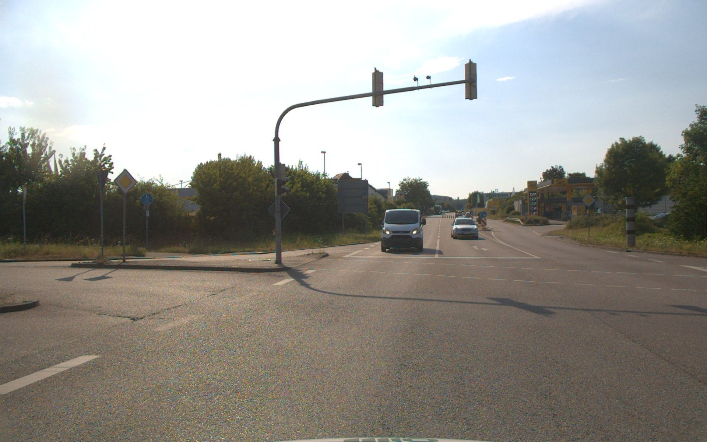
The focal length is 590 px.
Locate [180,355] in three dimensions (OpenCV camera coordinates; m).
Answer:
(-2.05, 1.51, 6.85)

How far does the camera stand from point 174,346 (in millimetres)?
7292

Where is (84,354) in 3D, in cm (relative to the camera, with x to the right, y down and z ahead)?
(-317, 151, 687)

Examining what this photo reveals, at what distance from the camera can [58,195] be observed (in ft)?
113

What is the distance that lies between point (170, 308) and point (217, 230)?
28319 mm

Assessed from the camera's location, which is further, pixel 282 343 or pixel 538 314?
pixel 538 314

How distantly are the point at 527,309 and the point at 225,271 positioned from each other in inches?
417

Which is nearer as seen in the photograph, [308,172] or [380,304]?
[380,304]

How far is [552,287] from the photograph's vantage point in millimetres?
13435

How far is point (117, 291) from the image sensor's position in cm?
1283

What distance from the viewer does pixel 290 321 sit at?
29.8 ft

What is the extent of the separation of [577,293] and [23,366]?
10.2 metres

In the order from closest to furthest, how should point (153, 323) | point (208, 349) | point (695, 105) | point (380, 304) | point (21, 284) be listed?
point (208, 349) → point (153, 323) → point (380, 304) → point (21, 284) → point (695, 105)

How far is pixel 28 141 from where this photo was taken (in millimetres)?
39252

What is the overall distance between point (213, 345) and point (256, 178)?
3539cm

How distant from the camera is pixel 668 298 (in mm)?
11522

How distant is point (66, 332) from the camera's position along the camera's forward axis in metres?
8.27

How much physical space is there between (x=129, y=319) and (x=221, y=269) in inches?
358

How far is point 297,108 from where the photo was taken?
21091 mm

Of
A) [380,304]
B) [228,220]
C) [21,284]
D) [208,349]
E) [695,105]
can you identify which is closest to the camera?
[208,349]

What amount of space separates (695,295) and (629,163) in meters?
47.5

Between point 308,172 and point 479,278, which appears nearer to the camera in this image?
point 479,278

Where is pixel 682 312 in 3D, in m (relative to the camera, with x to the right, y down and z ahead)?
(5.38, 1.50, 9.89)
